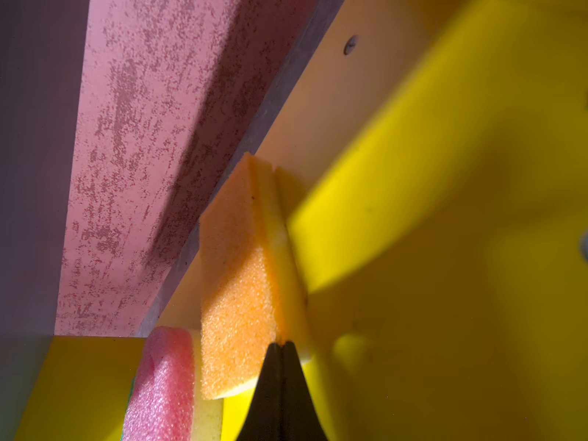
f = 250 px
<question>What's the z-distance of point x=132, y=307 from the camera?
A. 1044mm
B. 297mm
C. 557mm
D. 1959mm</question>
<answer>C.</answer>
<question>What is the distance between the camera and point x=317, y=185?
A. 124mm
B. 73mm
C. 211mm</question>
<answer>A.</answer>
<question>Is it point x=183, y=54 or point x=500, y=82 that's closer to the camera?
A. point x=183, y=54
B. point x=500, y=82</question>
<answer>B.</answer>
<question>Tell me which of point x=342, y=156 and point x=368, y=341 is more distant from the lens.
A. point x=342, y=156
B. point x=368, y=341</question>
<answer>A.</answer>
